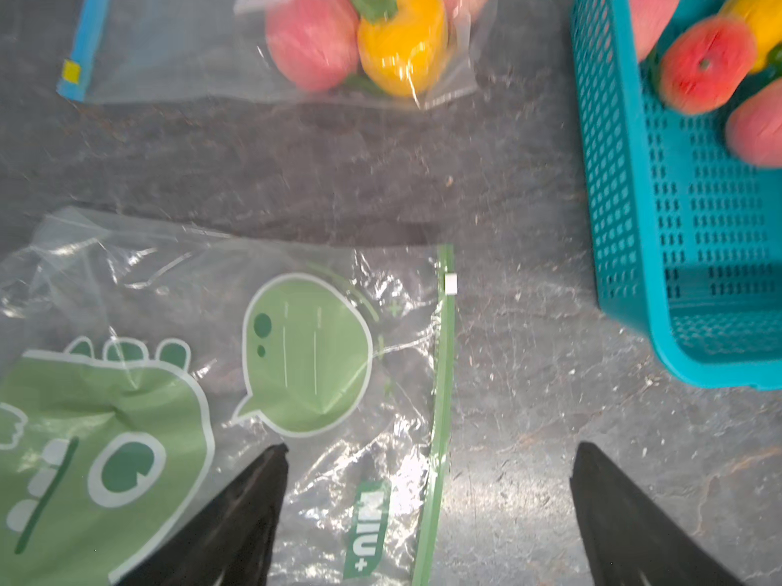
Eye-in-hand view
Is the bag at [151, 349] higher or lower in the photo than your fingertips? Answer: Higher.
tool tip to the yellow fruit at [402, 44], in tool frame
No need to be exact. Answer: Left 1 in, up 5 in and forward 9 in.
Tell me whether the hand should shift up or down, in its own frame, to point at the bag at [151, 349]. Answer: Down.
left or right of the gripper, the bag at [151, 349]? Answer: Left.
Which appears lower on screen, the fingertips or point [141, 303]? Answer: The fingertips.
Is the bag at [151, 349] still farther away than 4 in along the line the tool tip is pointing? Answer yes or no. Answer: Yes.
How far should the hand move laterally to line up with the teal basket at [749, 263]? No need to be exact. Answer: Right 12 in.
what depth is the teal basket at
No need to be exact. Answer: 13 in.
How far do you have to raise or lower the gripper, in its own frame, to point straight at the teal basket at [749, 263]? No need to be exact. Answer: Down 2 in.
